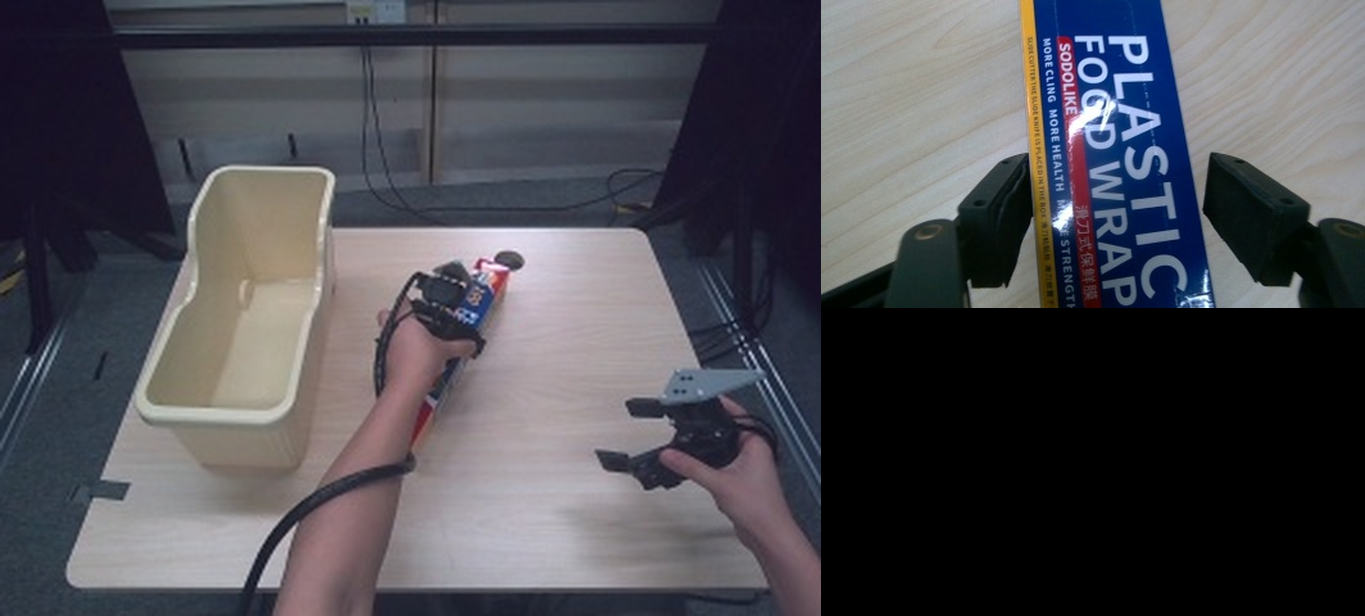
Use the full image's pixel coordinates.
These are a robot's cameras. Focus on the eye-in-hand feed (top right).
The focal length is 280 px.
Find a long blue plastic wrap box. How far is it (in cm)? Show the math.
Location: (1123, 159)
Edges: (1030, 159), (1187, 149)
Apparent size = sqrt((1187 - 1030)**2 + (159 - 149)**2) = 157 px
True size ~ 4.8 cm
Distance = focal length * true size / apparent size = 280 * 4.8 / 157 = 8.6 cm
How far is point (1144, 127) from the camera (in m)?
0.086
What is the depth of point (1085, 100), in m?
0.085
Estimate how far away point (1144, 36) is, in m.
0.092
